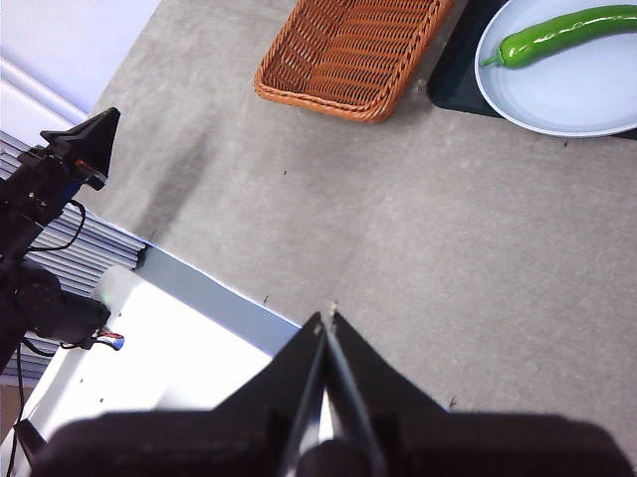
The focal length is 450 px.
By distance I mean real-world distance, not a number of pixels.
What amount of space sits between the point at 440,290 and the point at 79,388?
0.49 m

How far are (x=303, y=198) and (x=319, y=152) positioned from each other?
0.06 metres

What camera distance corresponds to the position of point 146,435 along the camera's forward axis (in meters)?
0.05

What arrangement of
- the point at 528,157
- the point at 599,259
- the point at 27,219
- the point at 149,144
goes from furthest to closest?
the point at 149,144 > the point at 27,219 > the point at 528,157 > the point at 599,259

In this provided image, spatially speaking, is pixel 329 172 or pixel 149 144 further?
pixel 149 144

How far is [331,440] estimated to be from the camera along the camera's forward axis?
7.7cm

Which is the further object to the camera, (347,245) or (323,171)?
(323,171)

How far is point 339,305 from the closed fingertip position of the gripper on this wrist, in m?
0.31

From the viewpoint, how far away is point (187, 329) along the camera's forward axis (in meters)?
0.55

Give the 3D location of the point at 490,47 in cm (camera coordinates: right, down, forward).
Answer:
(16.0, -18.6, 44.0)

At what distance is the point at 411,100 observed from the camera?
0.49m

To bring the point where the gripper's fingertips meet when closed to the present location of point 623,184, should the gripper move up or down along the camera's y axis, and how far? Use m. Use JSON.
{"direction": "up", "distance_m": 0.069}

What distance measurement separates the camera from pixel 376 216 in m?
0.46

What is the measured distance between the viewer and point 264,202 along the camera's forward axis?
535 millimetres

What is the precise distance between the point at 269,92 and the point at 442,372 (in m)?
0.34

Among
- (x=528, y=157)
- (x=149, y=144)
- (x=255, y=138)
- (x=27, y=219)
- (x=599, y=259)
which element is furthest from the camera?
(x=149, y=144)

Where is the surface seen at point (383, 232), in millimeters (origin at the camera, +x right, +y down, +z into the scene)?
(57, -5, 449)

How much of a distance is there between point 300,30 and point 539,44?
26.8cm

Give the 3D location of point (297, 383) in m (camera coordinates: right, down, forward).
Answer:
(-0.006, 0.029, 0.088)

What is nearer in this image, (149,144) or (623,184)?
(623,184)

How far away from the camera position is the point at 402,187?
0.46 metres

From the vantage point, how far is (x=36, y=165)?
451 mm

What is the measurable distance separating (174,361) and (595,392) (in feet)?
1.43

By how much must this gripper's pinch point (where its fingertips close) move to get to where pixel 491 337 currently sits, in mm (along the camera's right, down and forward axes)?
(135, 57, 236)

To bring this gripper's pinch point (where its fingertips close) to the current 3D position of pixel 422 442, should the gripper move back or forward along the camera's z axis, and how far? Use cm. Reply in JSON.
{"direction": "back", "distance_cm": 8.0}

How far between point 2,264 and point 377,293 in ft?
1.22

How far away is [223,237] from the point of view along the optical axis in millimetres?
545
